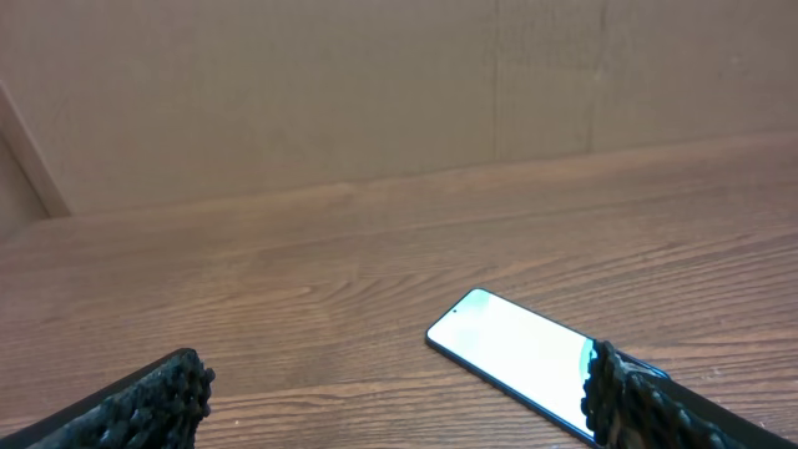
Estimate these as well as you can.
Question: How far must the end effector move forward until its tips are level with the phone? Roughly is fine.
Answer: Approx. 16 centimetres.

Question: Does the phone appear on the right-hand side relative to the gripper?
Answer: Yes.

